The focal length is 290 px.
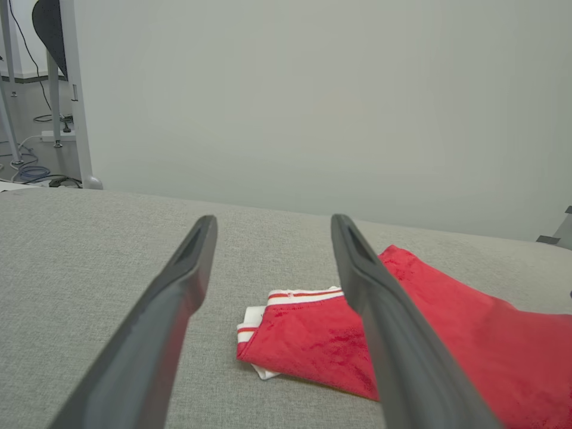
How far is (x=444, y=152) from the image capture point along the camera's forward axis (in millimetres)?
650

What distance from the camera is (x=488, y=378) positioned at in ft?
0.72

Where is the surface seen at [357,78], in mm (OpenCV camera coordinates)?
(139, -266, 566)

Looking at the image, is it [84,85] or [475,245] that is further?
[84,85]

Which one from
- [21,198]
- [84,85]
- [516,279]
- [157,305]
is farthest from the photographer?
[84,85]

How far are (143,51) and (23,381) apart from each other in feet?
1.86

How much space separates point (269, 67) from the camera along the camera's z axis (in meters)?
0.55

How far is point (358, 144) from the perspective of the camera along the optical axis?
63.5cm

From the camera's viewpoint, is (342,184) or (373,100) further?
(342,184)

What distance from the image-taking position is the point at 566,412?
19.0 centimetres

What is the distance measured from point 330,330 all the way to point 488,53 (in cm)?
61.2

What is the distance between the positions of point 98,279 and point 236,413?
0.18m

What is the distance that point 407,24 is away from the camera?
20.58 inches

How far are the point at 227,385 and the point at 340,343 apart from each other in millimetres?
90

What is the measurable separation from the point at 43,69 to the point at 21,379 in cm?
312.6

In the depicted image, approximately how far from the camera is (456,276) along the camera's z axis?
39.0 centimetres

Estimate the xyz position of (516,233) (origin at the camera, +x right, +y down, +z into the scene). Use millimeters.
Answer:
(583, 49, 767)

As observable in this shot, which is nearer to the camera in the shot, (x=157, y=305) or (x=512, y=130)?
(x=157, y=305)

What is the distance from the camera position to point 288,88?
57.2cm

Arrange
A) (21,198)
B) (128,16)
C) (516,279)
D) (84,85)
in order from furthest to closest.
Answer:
(84,85)
(128,16)
(516,279)
(21,198)

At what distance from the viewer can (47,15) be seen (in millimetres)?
891

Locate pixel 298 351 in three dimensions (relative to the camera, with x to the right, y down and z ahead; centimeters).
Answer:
(0.9, 10.3, 22.2)
